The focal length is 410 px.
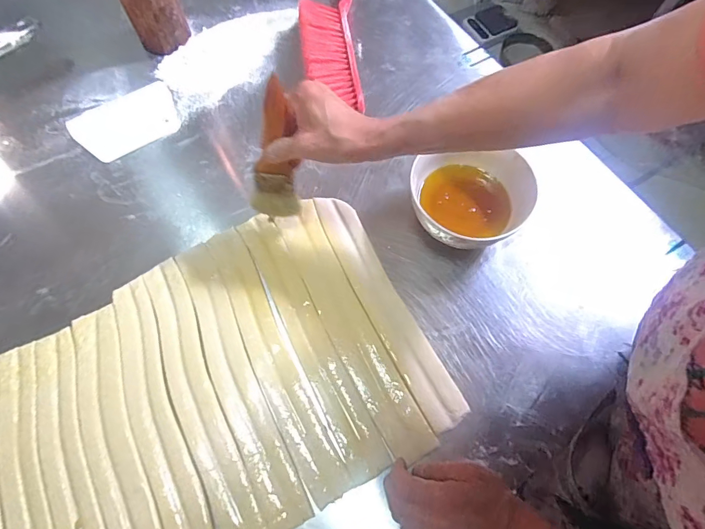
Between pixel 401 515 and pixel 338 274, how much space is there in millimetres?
269

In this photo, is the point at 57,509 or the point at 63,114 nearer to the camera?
the point at 57,509

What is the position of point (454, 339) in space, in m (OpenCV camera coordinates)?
(0.122, 0.090, 0.495)

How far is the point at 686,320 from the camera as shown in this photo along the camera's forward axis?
0.231m

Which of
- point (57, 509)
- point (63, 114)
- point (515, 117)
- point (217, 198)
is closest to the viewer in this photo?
point (515, 117)

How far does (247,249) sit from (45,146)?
364mm

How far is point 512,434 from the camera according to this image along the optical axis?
0.454m

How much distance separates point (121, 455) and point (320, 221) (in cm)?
35.2

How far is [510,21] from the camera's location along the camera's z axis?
164.3cm

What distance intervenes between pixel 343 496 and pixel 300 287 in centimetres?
23.7

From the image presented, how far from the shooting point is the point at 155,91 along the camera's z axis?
2.143 ft

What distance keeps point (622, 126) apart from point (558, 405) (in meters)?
0.300

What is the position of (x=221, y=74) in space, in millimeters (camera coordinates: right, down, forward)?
(-211, -307, 665)

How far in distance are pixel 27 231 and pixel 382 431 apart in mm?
532

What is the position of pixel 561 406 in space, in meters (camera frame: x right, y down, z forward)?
(0.235, 0.159, 0.464)

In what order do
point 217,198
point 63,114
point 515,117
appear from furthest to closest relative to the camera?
1. point 63,114
2. point 217,198
3. point 515,117

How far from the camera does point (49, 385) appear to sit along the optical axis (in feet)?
1.531

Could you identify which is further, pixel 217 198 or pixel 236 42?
pixel 236 42

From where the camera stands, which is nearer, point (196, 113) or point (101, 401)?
point (101, 401)

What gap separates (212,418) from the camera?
0.455m

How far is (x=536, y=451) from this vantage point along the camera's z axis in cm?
44.9

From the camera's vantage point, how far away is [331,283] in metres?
0.520

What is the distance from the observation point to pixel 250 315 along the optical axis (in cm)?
50.4
